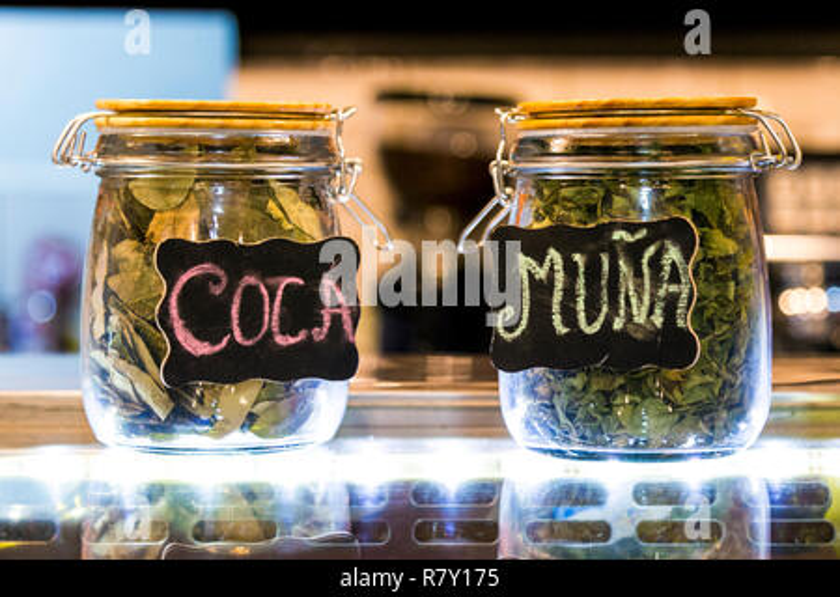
How far is the metal wire closure at <503, 165> located from the jar lid at <633, 112>?
=> roughly 7.3 centimetres
Can you tell how far the metal wire closure at <503, 165> is from the camera?
=> roughly 77.1 centimetres
Next: overall length of the metal wire closure at <503, 165>.
=> roughly 14.7 centimetres
Ignore everything else; how wide is the glass jar at <723, 273>?
=> roughly 12.2 centimetres
Please tell me the depth of the black chalkboard tag at <600, 297> as seen from the camera.
=> roughly 72.1 centimetres
Tell me how wide the black chalkboard tag at <600, 297> is.
=> roughly 7.9 centimetres
Tell me the actual length of the jar lid at <633, 112>.
=> roughly 9.6 centimetres
